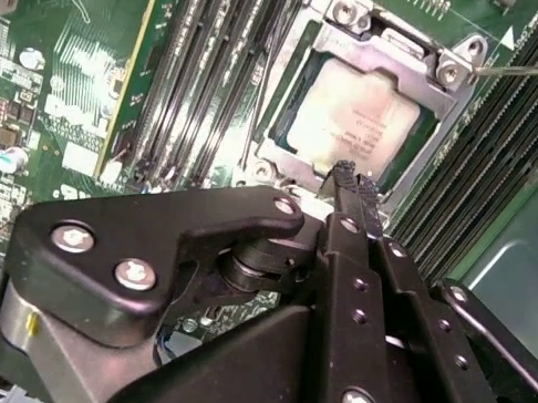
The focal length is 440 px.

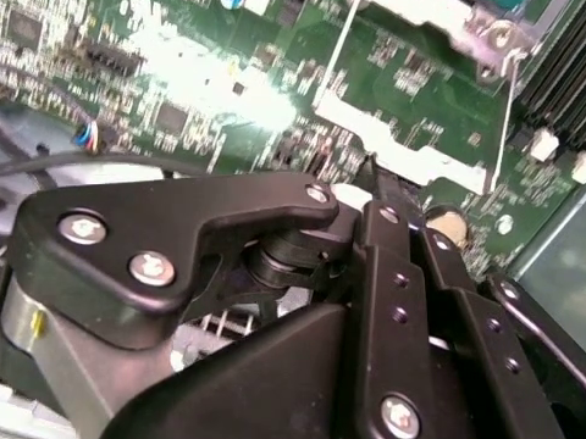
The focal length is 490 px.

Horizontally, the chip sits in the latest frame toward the left.
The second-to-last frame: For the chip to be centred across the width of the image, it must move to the left.
